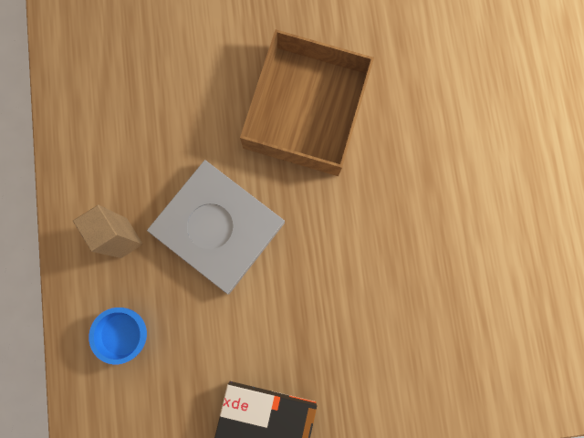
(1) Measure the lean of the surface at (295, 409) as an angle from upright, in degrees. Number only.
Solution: 90
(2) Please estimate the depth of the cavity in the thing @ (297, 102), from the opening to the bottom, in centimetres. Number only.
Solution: 3.2
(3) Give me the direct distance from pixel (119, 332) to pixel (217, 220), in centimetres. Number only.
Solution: 13.7
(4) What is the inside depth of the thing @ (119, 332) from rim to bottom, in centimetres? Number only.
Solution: 1.3
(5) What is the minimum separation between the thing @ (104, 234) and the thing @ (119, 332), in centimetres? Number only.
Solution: 4.6
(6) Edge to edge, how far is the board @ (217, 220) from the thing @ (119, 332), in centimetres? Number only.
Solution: 6.4
